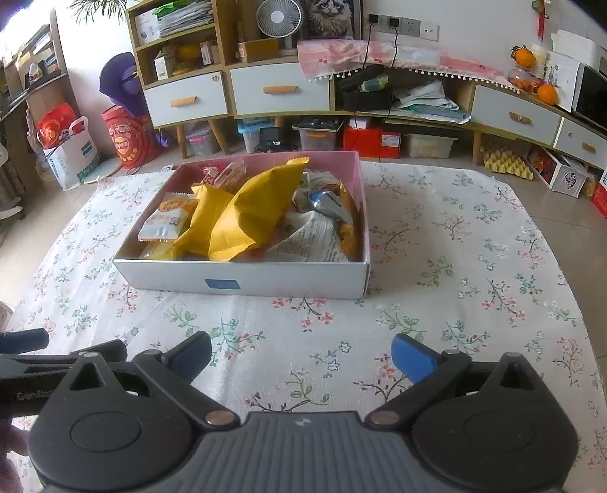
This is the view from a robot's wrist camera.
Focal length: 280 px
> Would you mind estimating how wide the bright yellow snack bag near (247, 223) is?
Best guess: 4.3 centimetres.
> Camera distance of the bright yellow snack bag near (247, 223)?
About 21.4 centimetres.
